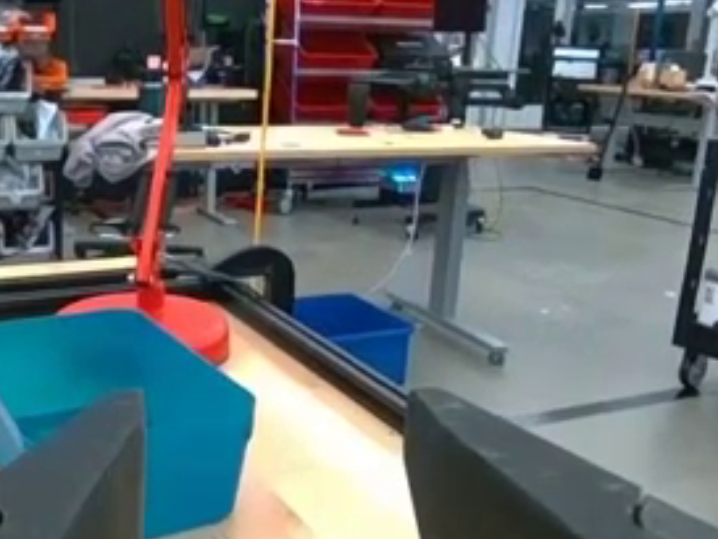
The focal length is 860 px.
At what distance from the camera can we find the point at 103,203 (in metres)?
2.46

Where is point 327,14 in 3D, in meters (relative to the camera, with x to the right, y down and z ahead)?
(-0.143, -1.058, 3.593)

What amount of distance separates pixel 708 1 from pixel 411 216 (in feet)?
7.97

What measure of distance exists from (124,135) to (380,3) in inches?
75.58

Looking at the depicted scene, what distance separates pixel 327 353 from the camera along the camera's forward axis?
0.68 metres

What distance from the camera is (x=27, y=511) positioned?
0.221 ft

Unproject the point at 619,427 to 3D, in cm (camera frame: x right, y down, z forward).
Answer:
(71.2, 44.5, 258.4)

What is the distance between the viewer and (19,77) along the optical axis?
2138 mm

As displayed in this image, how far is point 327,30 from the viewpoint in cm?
364.7

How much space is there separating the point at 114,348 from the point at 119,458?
514 mm

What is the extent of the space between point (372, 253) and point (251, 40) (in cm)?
108.6

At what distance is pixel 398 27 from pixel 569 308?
1359 mm

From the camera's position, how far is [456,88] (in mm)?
3564

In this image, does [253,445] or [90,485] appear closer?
[90,485]

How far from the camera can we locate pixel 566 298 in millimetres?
3761

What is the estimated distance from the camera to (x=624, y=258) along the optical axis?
14.559 feet

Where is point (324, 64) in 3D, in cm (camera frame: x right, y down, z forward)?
(-15.4, -85.1, 359.8)

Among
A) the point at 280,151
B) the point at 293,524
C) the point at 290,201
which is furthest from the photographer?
the point at 290,201

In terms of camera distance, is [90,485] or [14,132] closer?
[90,485]

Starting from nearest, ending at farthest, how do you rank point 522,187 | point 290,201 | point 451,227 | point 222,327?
point 222,327
point 451,227
point 290,201
point 522,187

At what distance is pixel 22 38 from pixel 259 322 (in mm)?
1731

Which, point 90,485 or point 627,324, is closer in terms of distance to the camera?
point 90,485

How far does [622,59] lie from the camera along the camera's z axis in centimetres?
559.9
